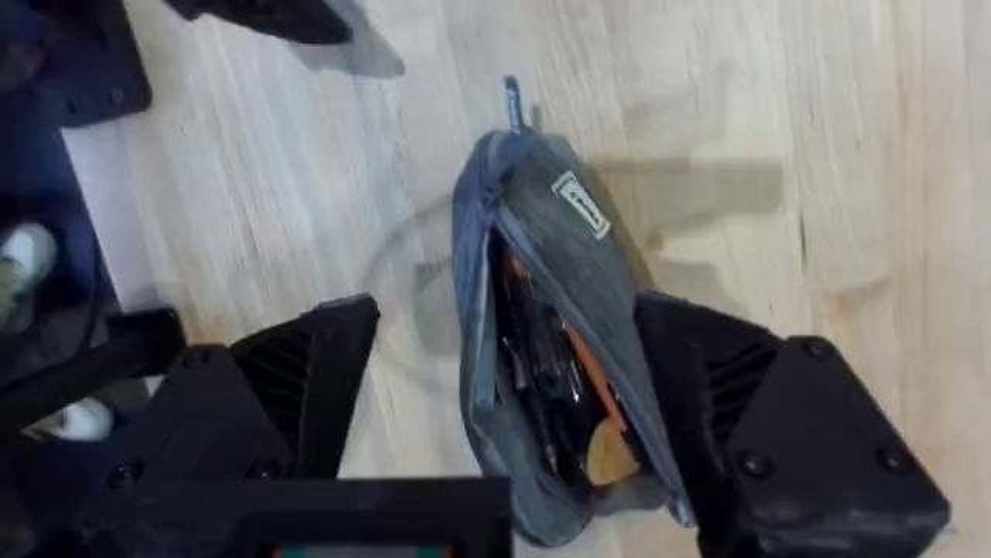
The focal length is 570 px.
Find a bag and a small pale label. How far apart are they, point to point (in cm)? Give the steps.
Bag: at (528, 210), depth ≈ 26.6 cm
Small pale label: at (569, 191), depth ≈ 30.0 cm
Offset in the image plane ≈ 2.7 cm
Depth offset = 30.0 − 26.6 = 3.4 cm
Straight-line distance = √(offset in the image plane² + depth offset²) = √(2.7² + 3.4²) = 4.3 cm
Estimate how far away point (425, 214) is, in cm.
35.7
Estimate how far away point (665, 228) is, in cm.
34.1
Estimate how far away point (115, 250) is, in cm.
38.6
